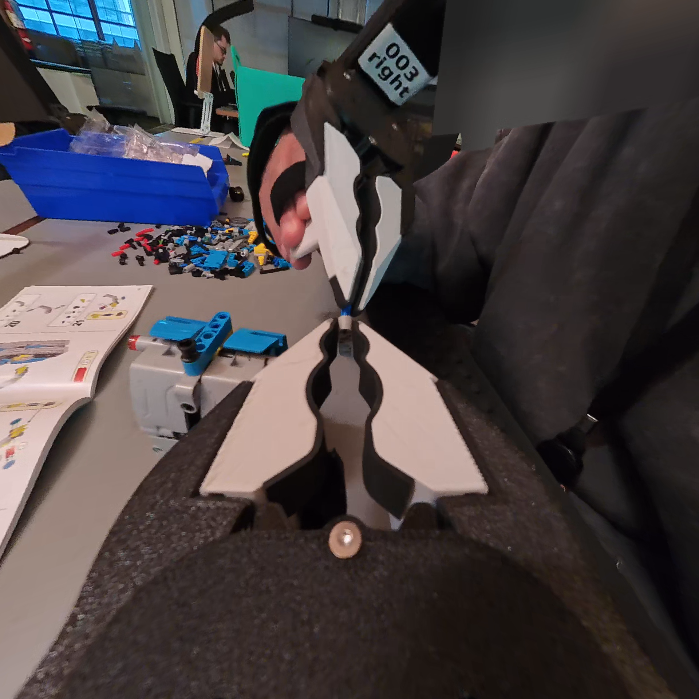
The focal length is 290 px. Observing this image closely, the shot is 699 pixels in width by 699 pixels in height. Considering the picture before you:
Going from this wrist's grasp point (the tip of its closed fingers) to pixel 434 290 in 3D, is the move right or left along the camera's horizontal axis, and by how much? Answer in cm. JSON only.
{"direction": "right", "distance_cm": 12.8}

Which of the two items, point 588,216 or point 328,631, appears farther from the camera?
point 588,216

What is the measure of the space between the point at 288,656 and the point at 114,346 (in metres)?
0.339

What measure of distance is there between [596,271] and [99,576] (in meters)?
0.300

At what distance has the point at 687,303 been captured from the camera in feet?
0.586

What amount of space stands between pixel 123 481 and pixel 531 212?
40.5cm

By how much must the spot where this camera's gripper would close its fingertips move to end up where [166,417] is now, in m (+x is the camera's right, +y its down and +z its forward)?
(-0.086, 0.046, -0.015)

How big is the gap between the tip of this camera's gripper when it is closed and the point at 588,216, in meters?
0.219

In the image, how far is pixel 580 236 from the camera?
0.756 feet

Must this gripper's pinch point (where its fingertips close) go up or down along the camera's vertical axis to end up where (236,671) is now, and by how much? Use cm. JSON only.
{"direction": "down", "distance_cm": 5.6}

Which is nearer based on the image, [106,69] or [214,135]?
[214,135]

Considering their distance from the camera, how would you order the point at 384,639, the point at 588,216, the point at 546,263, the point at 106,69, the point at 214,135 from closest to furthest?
the point at 384,639
the point at 588,216
the point at 546,263
the point at 214,135
the point at 106,69

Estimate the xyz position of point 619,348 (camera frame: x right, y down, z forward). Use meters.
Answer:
(0.194, -0.001, 0.210)

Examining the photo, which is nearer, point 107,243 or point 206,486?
point 206,486

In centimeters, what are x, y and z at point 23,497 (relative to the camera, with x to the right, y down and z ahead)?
(-19.4, 8.8, 17.5)

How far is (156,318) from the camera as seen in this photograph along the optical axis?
33.0cm

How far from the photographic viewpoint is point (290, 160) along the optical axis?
0.191 meters

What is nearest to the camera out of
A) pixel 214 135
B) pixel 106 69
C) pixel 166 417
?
pixel 166 417

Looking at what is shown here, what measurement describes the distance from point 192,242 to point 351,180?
16.59 inches

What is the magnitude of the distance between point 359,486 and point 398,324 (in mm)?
192

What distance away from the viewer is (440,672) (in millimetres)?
38

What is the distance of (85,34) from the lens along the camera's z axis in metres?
4.159

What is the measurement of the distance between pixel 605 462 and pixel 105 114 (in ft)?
19.194

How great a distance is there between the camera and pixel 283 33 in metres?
4.903

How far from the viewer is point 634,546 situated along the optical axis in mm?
215

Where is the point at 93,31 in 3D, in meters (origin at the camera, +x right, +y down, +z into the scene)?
(-3.679, -4.561, 4.206)

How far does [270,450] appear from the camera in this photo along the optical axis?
0.072 meters
